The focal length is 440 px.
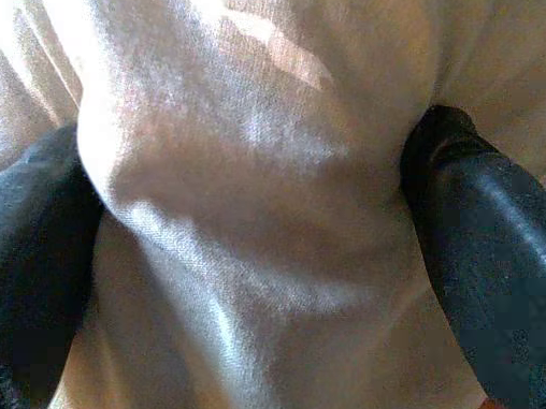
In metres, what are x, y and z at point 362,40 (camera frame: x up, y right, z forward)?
(0.025, 0.014, 0.066)

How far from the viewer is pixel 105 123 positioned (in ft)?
0.19

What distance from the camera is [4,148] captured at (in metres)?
0.08

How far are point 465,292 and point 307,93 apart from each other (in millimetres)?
41

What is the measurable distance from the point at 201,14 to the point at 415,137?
0.04m

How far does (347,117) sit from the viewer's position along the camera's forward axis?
6.8cm

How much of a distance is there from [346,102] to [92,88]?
0.04 m

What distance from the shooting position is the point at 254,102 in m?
0.06

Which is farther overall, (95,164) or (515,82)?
(515,82)

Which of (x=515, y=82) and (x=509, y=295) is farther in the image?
(x=515, y=82)

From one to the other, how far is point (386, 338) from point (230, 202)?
0.165 ft

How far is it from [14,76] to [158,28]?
3.6 cm

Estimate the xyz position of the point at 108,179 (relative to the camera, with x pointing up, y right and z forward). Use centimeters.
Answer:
(0.4, -2.4, 6.1)

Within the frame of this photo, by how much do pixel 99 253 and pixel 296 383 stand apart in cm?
4.3

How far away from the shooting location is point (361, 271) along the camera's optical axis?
0.271 feet

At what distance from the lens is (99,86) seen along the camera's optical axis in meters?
0.06

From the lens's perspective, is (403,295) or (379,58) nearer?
(379,58)

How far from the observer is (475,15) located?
77 millimetres

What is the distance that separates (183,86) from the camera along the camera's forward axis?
0.06 meters

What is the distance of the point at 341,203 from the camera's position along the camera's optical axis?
7.4 centimetres

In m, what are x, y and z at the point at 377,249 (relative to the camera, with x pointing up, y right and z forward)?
(-0.009, 0.020, 0.084)
